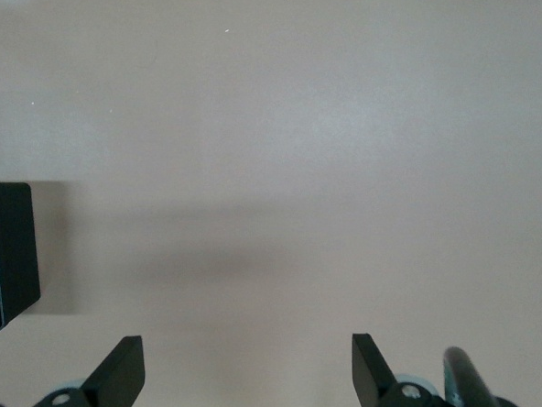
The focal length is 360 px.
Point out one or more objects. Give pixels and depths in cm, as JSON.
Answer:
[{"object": "box", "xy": [8, 256], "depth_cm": 56.5}]

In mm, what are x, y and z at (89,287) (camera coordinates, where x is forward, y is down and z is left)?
(658, 157, 341)

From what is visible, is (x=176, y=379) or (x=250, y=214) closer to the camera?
(x=250, y=214)

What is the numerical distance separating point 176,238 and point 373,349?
0.551 m

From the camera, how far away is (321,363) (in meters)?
0.660

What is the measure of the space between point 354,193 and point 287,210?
0.393 ft

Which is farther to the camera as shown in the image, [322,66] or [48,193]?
[48,193]

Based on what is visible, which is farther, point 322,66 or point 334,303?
point 334,303

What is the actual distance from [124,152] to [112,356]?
1.811 ft

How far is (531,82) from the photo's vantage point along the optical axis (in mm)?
584

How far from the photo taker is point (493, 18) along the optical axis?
57.4 centimetres

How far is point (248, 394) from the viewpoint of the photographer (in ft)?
2.211

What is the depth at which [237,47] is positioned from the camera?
594 mm

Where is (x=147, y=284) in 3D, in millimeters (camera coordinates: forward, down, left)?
(653, 151, 228)

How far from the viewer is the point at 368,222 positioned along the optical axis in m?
0.623

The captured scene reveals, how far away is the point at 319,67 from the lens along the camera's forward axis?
23.36 inches

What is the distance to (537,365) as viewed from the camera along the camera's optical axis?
64.4cm

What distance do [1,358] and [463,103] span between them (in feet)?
3.206
